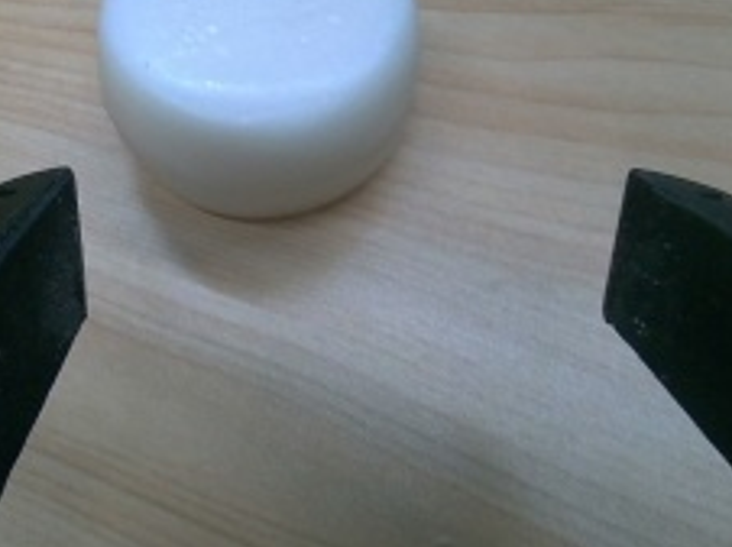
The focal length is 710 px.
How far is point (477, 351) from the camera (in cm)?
13.5
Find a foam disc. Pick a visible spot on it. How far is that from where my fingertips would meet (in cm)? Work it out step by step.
Where the fingertips would meet: pixel (342, 225), depth ≈ 11.2 cm
Foam disc: pixel (257, 53), depth ≈ 12.8 cm
Forward = object depth - fingertip depth = 12.8 - 11.2 = 1.6 cm
Right of the fingertips ≈ -1.4 cm
Down from the fingertips ≈ -3.0 cm
Total distance = √(forward² + right² + down²) = √(1.6² + (-1.4)² + (-3.0)²) = 3.7 cm
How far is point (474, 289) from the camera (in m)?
0.142
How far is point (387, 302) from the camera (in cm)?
14.1
